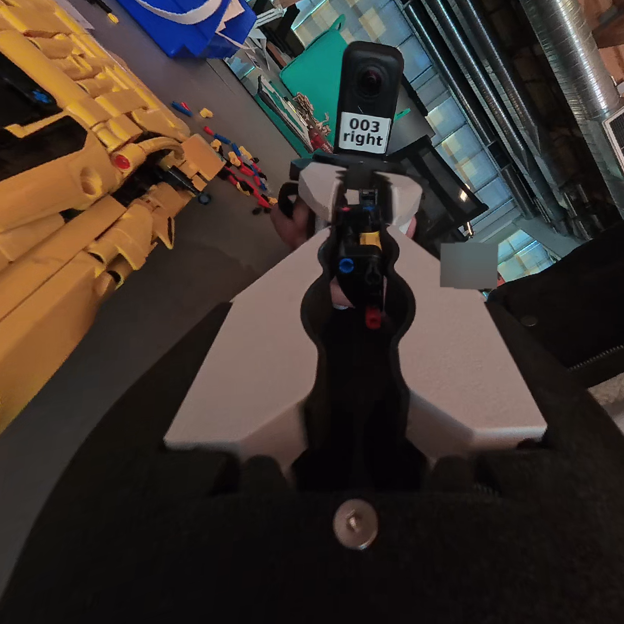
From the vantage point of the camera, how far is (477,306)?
0.291ft

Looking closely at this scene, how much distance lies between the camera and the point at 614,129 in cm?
287.7

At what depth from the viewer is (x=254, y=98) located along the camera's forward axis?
2.254ft

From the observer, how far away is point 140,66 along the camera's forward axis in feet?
1.16

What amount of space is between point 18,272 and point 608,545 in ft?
0.42

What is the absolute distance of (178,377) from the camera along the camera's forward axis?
0.08 metres

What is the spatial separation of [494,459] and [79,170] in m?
0.13

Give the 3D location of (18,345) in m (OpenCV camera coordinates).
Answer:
(-0.062, 0.006, 0.093)

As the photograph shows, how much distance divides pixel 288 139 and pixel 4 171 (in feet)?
2.33

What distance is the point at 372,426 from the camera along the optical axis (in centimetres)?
26.4

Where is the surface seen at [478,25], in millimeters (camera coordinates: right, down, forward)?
(2216, -3802, 4222)

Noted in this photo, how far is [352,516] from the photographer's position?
0.06m

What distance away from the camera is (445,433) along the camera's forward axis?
67 mm
